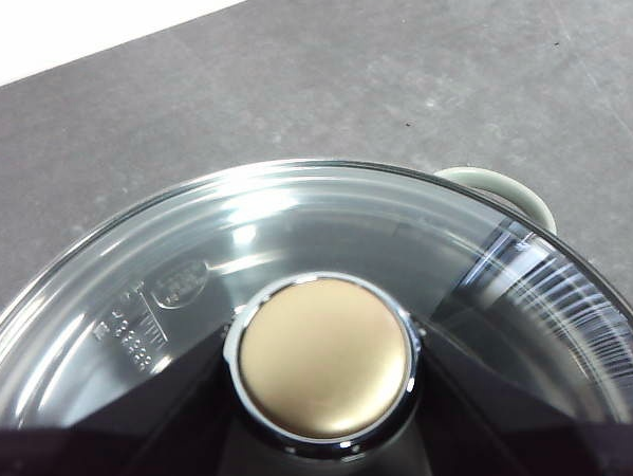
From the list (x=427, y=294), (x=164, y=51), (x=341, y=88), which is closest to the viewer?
(x=427, y=294)

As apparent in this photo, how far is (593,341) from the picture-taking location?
0.504 ft

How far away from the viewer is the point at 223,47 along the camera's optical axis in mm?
529

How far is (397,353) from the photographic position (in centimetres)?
10.1

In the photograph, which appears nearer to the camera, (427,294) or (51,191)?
(427,294)

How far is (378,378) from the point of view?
9.8 cm

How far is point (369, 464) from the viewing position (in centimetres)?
10.4

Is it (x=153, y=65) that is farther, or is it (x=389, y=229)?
(x=153, y=65)

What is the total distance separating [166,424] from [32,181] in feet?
1.32

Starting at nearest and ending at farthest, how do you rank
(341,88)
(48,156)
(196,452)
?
(196,452) → (48,156) → (341,88)

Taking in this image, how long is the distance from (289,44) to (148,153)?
0.21m

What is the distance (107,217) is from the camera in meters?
0.39

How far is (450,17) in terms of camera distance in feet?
1.82

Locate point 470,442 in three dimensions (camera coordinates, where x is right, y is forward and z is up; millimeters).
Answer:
(30, 93, -39)

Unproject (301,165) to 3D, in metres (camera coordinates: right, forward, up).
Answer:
(-0.006, 0.189, 0.029)

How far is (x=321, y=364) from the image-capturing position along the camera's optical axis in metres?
0.10

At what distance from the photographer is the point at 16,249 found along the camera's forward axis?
374mm

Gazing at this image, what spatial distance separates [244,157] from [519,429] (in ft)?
1.23

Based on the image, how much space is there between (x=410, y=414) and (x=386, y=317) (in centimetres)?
2.0

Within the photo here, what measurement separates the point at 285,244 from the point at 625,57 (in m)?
0.50

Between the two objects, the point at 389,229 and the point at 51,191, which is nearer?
the point at 389,229

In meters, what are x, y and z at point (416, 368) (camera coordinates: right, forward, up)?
(0.021, 0.102, -0.028)

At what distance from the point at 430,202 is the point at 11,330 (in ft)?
0.49
